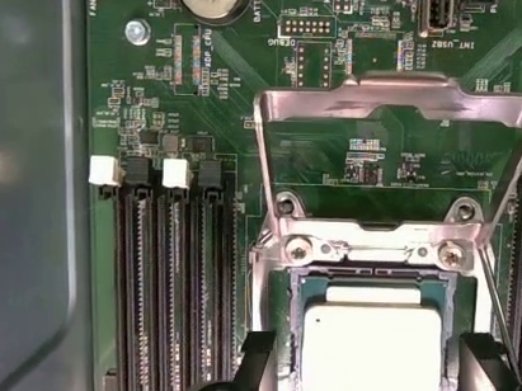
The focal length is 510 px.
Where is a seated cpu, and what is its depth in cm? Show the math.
Location: (371, 371)
Edges: (300, 357), (441, 360)
Span in the image = sqrt((441 - 300)^2 + (360 - 357)^2) = 141 px
Actual span ≈ 4.3 cm
Distance from the camera = focal length * actual span / span in the image = 510 * 4.3 / 141 = 15.6 cm
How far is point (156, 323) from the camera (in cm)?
16.0
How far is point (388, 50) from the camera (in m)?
0.152
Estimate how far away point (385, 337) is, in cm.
15.3
